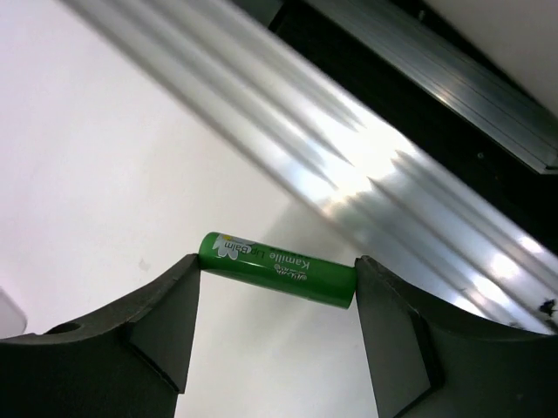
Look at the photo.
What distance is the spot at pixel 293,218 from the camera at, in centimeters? 23.6 centimeters
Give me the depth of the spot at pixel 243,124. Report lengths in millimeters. 256 millimeters
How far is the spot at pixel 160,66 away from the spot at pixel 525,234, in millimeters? 292 millimeters
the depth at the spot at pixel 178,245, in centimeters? 26.6 centimeters
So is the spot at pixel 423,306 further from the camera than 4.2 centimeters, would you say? Yes
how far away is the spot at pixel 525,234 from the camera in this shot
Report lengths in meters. 0.238 meters
